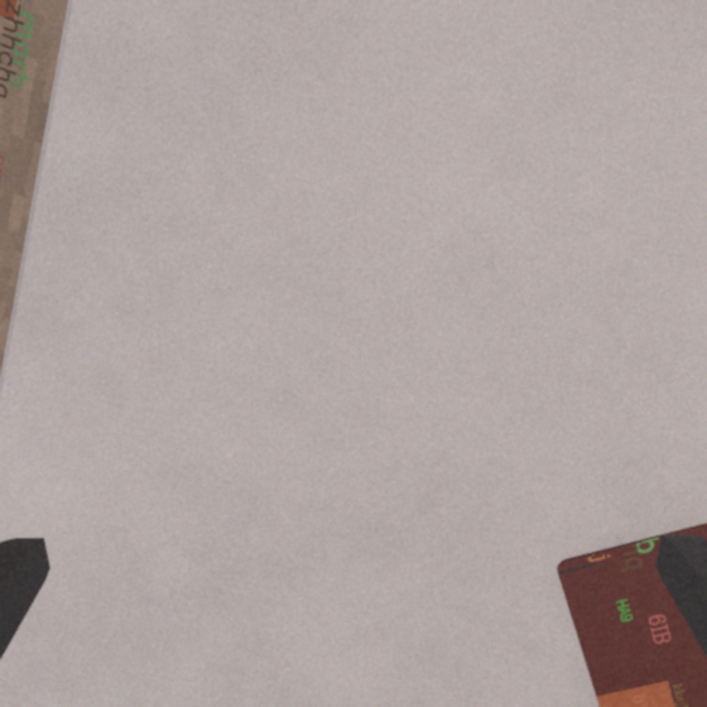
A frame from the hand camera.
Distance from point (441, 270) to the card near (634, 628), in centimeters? ~10.9 centimeters
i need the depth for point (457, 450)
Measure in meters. ~0.158 meters
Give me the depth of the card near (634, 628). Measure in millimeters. ~170 millimeters
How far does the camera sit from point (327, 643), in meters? ~0.179 meters
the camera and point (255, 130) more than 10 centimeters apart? yep
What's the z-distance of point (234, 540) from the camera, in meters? ~0.170 meters
